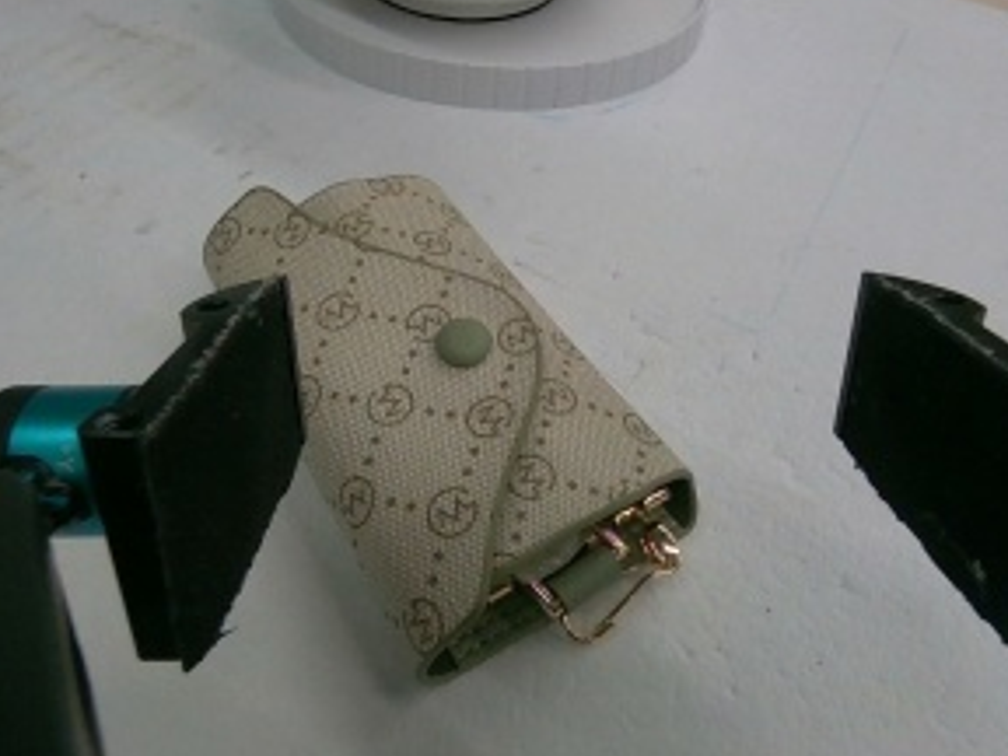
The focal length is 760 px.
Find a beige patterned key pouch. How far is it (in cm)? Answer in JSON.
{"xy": [509, 491], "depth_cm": 12.5}
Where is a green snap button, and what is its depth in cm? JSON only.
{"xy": [463, 341], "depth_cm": 13.5}
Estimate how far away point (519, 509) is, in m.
0.12
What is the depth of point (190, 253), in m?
0.19
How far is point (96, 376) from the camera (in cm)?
16.6
